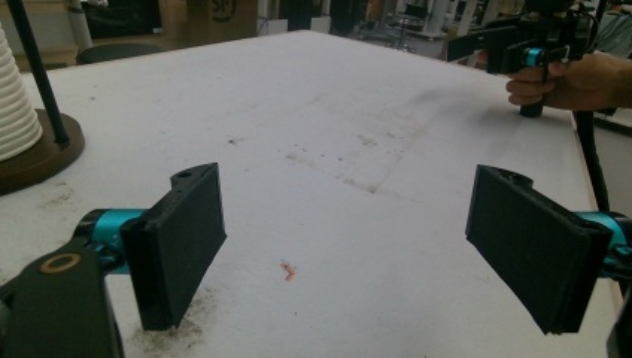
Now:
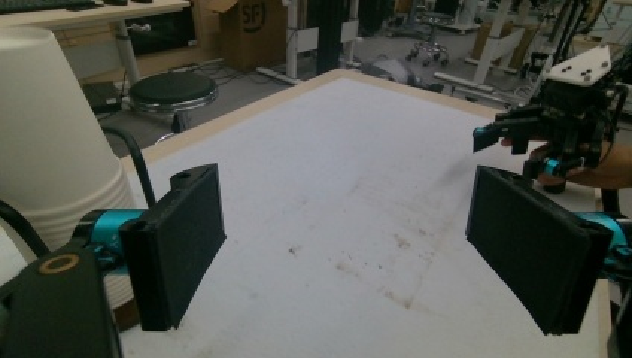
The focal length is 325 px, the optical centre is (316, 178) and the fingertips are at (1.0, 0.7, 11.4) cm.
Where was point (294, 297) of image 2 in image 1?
[229, 179]
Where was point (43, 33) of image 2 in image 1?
out of view
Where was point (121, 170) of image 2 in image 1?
out of view
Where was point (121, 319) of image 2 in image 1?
out of view
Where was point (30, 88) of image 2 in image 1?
out of view
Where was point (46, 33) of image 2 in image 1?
out of view
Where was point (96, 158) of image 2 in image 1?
out of view
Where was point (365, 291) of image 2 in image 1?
[321, 177]
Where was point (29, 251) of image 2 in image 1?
out of view
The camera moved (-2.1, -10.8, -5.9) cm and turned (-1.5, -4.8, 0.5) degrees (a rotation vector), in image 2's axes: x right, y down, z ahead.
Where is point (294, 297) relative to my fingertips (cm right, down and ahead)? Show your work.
Match in image 1: (229, 179)
Lens distortion: small
Without the rotation = (229, 179) rotated by (1.5, 4.8, -0.5) degrees = (258, 171)
Disparity in y = 171 - 297 = -126 px
Pixels from centre = 171 - 178 = -7 px
Depth = (focal length * move down - pixels from centre * move ahead) / disparity = (325 * (-10.8) - (-7) * (-5.9)) / (-126) = (-3510 - 41.3) / (-126) = -3551.3 / (-126) = 28.2 cm
Right of the camera = (x - centre x) * depth / focal length = (294 - 316) * 28.2 / 325 = -1.9 cm
Down from the camera = (y - centre y) * depth / focal length = (297 - 178) * 28.2 / 325 = 10.3 cm
From the fingertips = (right, down, depth) - fingertips = (-1.9, 10.3, 28.2) - (1.0, 0.7, 11.4) = (-2.9, 9.6, 16.8) cm
Would closing now pinch that exact spot? no
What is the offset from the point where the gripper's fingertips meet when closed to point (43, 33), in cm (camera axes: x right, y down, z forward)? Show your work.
Match in image 1: out of view, so can't triangulate
Estimated depth: about 17.7 cm
Right of the camera: about -15.0 cm
Down from the camera: about -8.0 cm
From the fingertips = (right, down, depth) - fingertips = (-15.0, -8.0, 17.7) - (1.0, 0.7, 11.4) = (-16.0, -8.7, 6.3) cm
Would closing now pinch that exact spot? no
